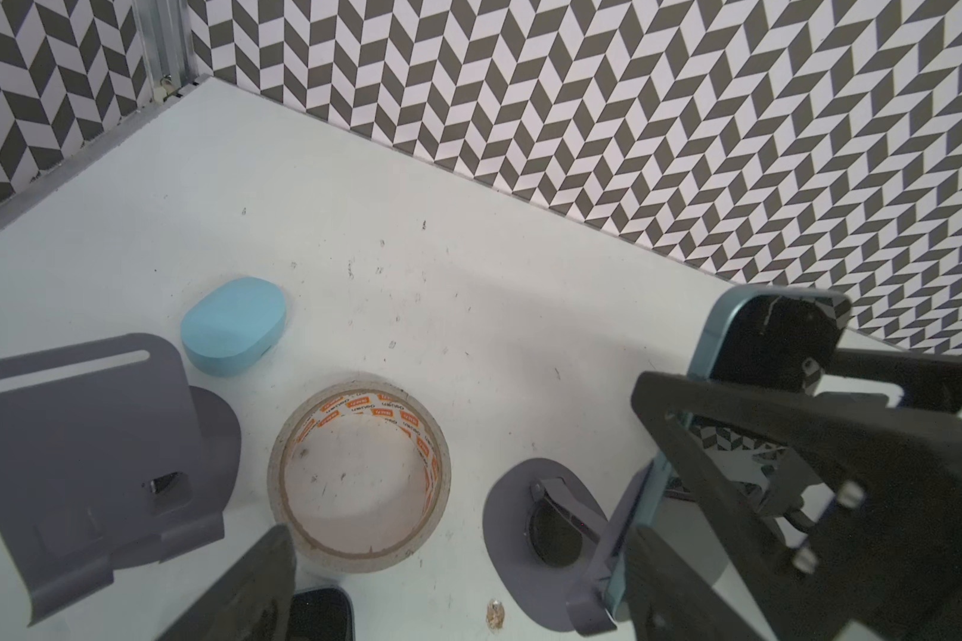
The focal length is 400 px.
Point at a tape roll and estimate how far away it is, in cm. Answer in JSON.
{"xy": [362, 483], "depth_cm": 22.4}
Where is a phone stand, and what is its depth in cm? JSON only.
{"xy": [518, 513], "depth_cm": 24.2}
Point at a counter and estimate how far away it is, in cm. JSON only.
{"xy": [455, 297], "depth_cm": 33.8}
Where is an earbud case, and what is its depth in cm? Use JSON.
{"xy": [233, 326], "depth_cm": 23.0}
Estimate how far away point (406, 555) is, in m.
0.189
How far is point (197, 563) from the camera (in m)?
0.181
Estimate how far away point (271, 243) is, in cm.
30.9
